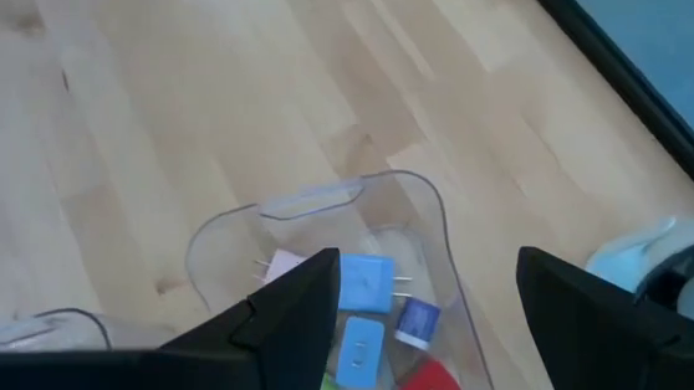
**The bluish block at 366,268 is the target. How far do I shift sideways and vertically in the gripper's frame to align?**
Left by 1.4 inches, down by 4.5 inches

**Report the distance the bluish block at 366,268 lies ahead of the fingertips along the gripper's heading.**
7.4 inches

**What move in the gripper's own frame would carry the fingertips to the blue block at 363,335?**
Left by 1.3 inches, down by 5.4 inches, forward by 5.4 inches

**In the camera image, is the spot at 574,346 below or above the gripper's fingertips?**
Below

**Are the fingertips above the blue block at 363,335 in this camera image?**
Yes

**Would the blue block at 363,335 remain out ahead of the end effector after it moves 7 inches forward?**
No

